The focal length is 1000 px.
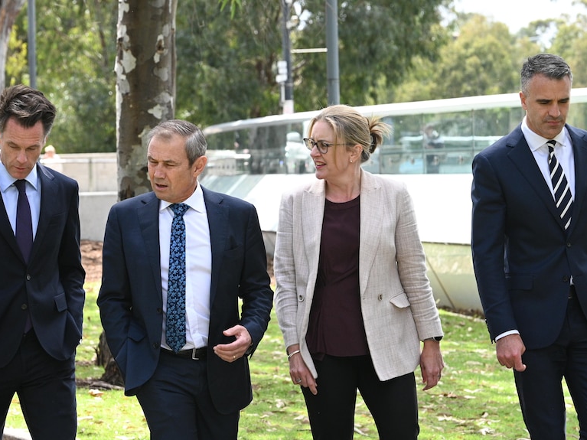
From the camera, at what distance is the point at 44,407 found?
189 inches

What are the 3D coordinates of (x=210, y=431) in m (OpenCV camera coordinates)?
(-0.38, 0.97, 4.57)

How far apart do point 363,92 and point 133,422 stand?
25555 mm

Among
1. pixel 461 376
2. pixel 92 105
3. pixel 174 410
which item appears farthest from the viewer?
pixel 92 105

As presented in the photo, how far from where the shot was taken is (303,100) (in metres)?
33.8

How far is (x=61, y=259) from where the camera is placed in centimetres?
509

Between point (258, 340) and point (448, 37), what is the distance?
3233 cm

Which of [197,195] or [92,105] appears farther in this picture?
[92,105]

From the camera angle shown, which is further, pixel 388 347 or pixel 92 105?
pixel 92 105

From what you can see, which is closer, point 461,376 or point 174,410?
point 174,410

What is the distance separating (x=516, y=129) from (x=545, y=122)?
0.24 metres

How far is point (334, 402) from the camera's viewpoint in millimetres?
4790

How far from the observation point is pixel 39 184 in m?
4.94

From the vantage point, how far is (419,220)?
48.1 ft

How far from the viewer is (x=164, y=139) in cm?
447

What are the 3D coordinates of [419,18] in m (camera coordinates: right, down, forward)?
(4.04, -6.49, 32.23)

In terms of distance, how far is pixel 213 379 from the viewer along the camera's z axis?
14.7ft

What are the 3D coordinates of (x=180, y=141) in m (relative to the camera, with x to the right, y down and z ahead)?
(-0.50, -0.35, 4.47)

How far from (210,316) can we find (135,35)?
13.5ft

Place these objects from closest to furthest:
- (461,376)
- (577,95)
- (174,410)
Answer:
(174,410) → (461,376) → (577,95)

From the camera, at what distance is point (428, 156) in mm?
16195

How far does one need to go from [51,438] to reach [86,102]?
33577 millimetres

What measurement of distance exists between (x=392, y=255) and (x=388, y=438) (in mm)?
874
